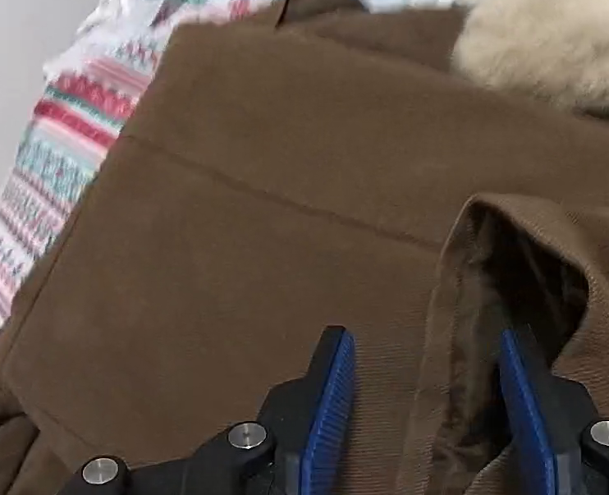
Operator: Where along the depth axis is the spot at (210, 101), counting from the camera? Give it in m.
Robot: It's roughly 0.217 m from the lens.
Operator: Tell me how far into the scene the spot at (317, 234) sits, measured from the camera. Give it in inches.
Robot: 6.8 in, roughly.
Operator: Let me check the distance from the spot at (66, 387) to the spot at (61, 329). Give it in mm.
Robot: ~25 mm
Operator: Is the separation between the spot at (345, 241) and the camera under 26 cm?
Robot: Yes
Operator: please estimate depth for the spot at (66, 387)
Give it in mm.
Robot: About 163 mm from the camera.
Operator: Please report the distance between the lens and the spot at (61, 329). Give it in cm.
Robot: I'd say 17.8 cm.
